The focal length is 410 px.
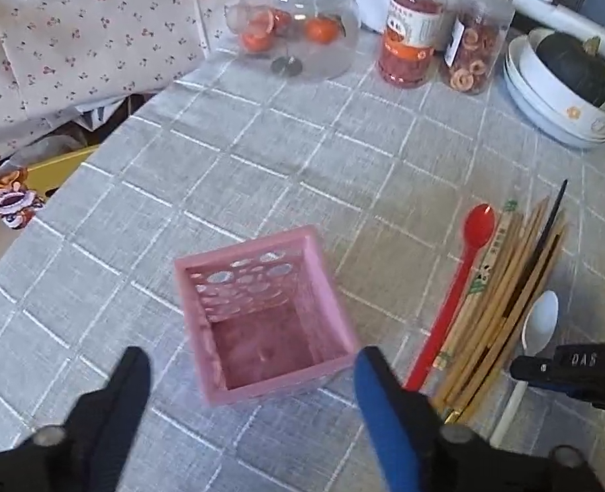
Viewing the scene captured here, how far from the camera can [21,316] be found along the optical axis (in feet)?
0.88

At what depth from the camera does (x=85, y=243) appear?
0.997ft

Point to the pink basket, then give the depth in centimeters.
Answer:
[269, 326], 28.2 centimeters

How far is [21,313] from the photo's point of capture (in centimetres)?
26.9

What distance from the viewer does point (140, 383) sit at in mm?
98

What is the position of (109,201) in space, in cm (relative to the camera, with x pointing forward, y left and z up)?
(32.4, 16.6, 4.0)

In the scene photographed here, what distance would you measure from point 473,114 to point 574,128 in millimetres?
122

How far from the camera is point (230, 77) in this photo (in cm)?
40.8

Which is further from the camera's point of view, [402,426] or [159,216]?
[159,216]

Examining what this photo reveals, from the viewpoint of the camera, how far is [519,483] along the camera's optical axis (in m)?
0.07

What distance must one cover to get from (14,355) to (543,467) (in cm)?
33.7

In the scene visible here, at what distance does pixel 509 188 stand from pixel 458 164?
5.8 centimetres

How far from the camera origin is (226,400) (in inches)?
6.60

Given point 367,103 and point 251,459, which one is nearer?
point 251,459

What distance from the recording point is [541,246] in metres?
0.33

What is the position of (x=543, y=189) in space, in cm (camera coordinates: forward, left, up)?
(36.8, -25.3, 5.8)

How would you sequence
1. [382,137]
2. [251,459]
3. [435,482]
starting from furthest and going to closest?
1. [382,137]
2. [251,459]
3. [435,482]

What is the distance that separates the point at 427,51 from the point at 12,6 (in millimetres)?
521
